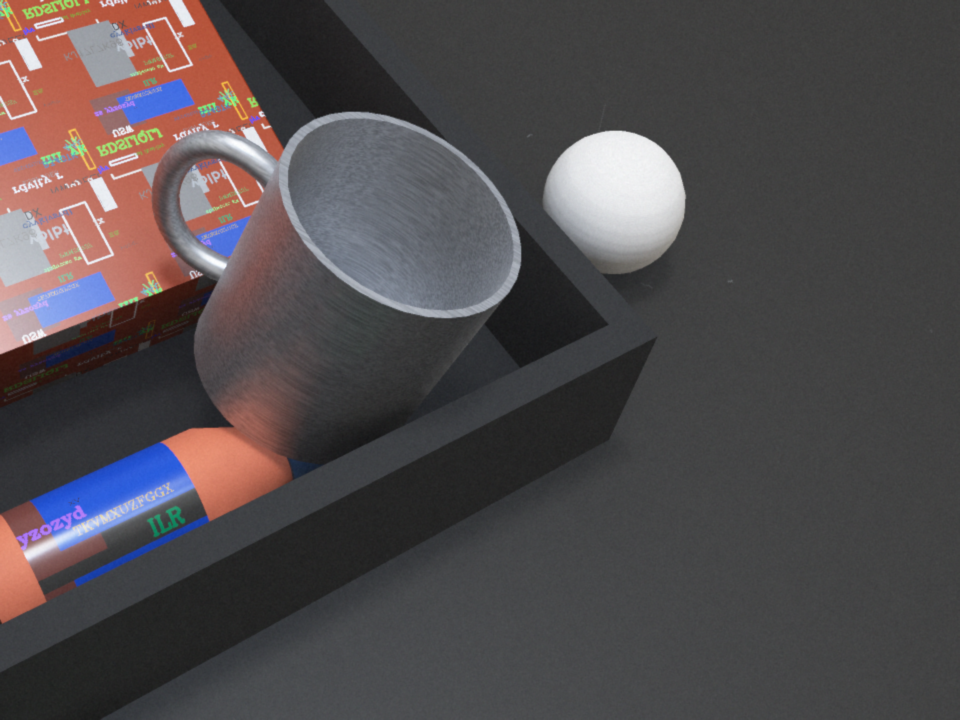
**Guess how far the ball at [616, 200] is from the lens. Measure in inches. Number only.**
20.9

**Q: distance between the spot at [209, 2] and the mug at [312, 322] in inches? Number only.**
12.9

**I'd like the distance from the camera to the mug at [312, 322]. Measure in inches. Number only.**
15.4

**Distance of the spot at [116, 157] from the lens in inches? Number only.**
18.5

